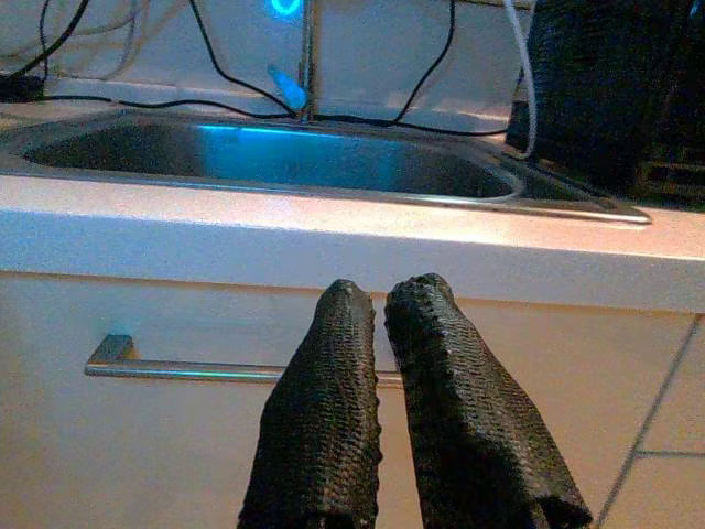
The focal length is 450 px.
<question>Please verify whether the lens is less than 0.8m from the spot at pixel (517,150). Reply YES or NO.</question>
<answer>YES</answer>
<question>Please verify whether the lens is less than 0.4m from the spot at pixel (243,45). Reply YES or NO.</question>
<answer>NO</answer>
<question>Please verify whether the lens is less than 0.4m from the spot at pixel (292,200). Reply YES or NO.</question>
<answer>YES</answer>
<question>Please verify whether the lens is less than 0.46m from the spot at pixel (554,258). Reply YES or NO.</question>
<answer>YES</answer>
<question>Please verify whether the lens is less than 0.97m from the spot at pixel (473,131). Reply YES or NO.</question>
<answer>YES</answer>
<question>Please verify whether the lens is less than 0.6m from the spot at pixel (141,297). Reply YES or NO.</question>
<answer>YES</answer>
